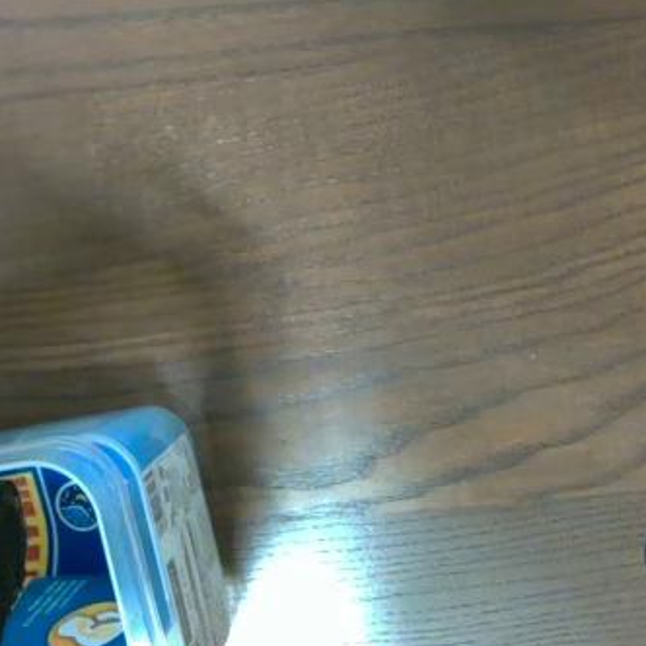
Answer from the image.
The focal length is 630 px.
### What is the projected distance from the fingertips to the container located at [100, 469] along the approach direction, in mm?
Approximately 79 millimeters.

### Would a move to the left bring the gripper in line with the container located at [100, 469]?
Yes.

